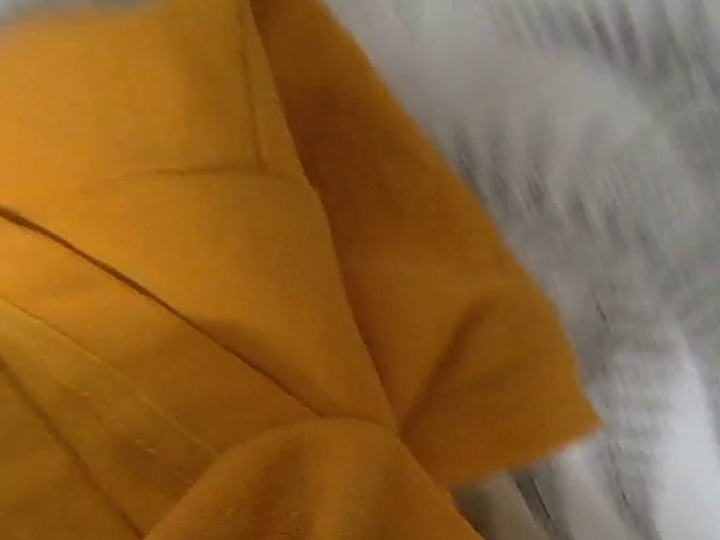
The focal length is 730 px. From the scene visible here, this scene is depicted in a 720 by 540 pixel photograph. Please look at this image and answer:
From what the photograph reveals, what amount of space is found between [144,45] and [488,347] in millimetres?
81

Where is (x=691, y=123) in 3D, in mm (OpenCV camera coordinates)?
(56, -25, 128)

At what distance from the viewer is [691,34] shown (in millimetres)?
128

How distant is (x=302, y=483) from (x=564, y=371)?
0.049 m

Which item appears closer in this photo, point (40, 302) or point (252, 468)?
point (252, 468)

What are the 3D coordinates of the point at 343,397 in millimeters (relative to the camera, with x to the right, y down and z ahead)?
(-3, 21, 121)

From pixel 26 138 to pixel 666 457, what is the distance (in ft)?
0.427

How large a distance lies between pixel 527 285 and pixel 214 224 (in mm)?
55

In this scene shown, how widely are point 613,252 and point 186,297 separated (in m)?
0.075

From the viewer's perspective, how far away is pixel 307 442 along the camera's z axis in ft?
0.381

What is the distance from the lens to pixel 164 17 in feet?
0.431

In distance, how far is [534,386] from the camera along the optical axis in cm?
12.6

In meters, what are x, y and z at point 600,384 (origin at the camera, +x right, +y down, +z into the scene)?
(0.042, 0.020, 0.128)

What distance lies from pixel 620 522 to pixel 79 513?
0.324ft

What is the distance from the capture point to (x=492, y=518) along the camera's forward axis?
131 millimetres

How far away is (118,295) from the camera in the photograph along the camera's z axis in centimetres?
13.3

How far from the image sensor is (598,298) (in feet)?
0.423

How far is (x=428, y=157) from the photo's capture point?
130 millimetres

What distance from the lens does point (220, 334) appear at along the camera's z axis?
12.7 cm
